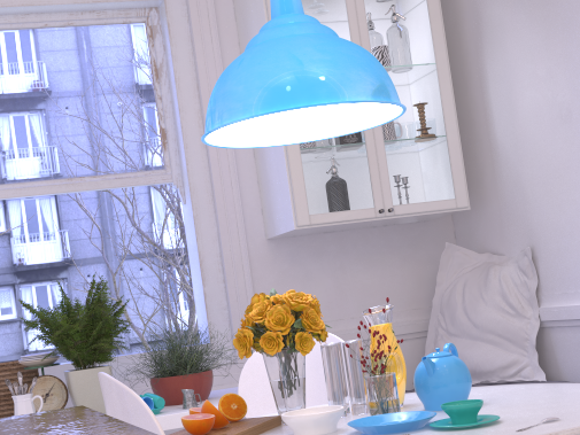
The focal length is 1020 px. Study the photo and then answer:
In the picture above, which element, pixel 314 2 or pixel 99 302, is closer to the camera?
pixel 99 302

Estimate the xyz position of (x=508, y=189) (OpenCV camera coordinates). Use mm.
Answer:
(934, -115, 4461)

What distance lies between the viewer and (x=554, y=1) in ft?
13.3

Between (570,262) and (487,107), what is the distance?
840 mm

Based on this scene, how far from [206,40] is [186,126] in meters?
0.40

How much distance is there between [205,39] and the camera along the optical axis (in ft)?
15.2

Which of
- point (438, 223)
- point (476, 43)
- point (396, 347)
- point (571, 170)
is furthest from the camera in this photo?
point (438, 223)

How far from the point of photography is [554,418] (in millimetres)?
2041

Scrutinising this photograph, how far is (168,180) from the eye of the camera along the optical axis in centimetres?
463

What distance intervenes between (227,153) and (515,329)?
146cm

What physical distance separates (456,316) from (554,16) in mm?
1317

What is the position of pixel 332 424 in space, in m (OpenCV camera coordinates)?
(0.10, 0.47, 2.29)

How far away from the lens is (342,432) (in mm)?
2286

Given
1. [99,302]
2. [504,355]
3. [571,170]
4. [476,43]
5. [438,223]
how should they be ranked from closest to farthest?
[99,302], [571,170], [504,355], [476,43], [438,223]

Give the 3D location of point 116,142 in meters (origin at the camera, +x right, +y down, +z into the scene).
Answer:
(-0.78, -0.34, 4.59)

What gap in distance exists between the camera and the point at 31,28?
4526mm

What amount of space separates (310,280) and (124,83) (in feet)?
4.06

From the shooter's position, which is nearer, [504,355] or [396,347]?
[396,347]

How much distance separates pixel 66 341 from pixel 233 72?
1.45 metres

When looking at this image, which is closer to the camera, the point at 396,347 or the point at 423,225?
the point at 396,347

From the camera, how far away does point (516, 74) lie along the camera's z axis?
433 cm

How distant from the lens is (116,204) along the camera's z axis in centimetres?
778

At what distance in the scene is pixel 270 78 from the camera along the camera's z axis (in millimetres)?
2609
